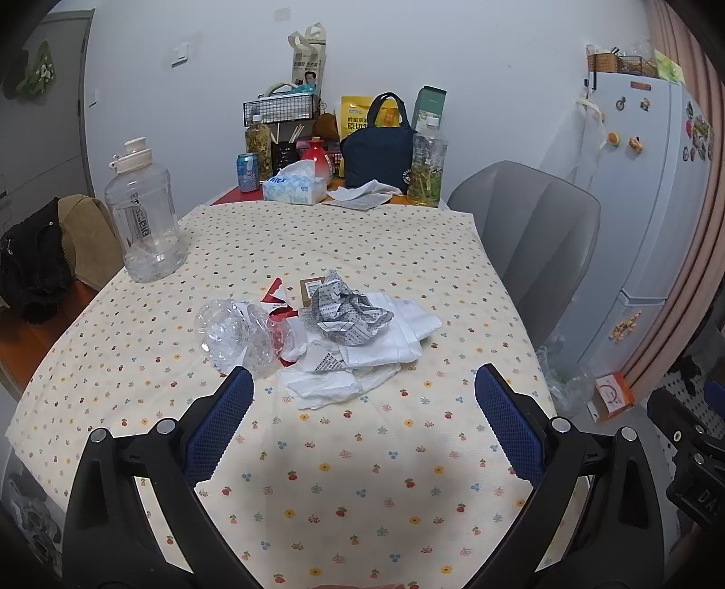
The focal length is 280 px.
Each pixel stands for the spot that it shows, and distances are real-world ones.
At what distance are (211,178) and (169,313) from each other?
95.9 cm

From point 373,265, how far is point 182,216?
1154 millimetres

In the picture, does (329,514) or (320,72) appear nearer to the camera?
(329,514)

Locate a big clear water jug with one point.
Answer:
(143, 213)

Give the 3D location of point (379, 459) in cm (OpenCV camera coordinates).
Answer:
(1.4, 13.3, 19.1)

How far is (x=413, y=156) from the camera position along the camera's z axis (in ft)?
2.079

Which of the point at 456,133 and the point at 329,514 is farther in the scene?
the point at 456,133

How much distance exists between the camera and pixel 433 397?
9.48 inches

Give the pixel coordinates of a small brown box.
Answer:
(311, 288)

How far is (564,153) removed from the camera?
867mm

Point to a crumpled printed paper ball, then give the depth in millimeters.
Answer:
(347,308), 238 millimeters

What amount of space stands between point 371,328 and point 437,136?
0.559 metres

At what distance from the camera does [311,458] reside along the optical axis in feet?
0.614

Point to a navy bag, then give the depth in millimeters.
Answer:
(379, 152), 682 millimeters

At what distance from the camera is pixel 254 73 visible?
762 millimetres

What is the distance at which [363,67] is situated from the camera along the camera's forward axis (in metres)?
0.788

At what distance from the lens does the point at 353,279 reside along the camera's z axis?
39.1 centimetres

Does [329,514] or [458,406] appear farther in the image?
[458,406]

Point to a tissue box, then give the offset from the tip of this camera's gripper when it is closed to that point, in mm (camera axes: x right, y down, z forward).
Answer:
(295, 188), offset (-155, -269, 472)

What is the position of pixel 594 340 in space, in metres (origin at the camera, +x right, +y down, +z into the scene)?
(0.969, 0.210, 0.852)

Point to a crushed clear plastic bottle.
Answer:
[236,333]

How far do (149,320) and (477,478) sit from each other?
1.349ft

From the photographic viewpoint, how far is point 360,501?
161 millimetres
